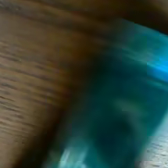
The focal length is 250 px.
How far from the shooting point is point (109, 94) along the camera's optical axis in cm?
6.8

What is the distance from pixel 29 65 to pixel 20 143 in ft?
0.10

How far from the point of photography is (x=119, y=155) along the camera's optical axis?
78 mm

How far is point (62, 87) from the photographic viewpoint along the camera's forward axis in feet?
0.24

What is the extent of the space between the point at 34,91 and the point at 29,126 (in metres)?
0.01

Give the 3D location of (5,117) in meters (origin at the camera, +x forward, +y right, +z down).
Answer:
(0.077, -0.024, 0.010)

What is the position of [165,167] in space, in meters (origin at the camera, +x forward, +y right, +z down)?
(0.090, 0.029, 0.030)

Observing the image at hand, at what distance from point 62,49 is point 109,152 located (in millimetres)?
34

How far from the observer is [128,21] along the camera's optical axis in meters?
0.06

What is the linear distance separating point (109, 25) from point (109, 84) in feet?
0.05

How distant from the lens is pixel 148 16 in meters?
0.06

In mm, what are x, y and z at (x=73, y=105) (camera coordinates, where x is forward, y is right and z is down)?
(75, -3, 6)

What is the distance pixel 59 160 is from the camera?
0.258ft

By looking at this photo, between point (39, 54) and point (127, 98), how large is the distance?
0.086ft

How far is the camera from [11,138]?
8.2 centimetres

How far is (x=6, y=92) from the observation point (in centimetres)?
7.3

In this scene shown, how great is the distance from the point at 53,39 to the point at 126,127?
1.26 inches

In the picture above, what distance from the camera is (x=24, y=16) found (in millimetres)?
62
